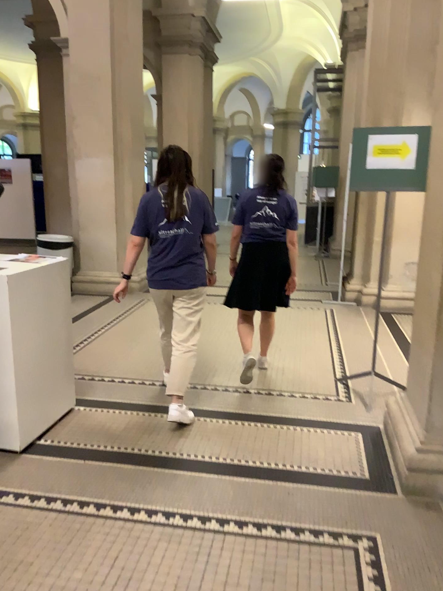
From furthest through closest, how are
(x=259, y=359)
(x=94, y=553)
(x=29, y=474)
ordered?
(x=259, y=359) > (x=29, y=474) > (x=94, y=553)

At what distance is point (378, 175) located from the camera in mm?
3253

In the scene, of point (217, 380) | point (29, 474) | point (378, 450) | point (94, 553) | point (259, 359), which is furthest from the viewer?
point (259, 359)

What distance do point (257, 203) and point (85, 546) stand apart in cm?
244

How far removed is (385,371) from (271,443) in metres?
1.08

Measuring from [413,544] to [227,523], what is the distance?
0.78 meters

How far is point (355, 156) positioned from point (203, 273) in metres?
1.32

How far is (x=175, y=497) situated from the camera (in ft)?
7.74

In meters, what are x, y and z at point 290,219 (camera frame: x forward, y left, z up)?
(3.58, -0.50, 0.55)

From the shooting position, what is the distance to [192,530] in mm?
2136

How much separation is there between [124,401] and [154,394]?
0.73ft

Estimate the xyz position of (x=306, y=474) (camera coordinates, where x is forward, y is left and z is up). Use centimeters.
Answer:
(257, -44, -92)

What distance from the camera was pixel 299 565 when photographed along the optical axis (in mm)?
1964

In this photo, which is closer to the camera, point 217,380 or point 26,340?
point 26,340

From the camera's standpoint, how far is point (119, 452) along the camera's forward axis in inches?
106

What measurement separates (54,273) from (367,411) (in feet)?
7.04

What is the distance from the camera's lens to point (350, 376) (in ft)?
12.4

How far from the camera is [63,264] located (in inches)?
119

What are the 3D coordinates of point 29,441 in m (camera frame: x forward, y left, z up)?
(2.77, 1.07, -0.81)

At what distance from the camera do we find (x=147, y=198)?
305 centimetres

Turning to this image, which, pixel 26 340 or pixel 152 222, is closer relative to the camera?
pixel 26 340

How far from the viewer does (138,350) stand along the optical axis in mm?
4299
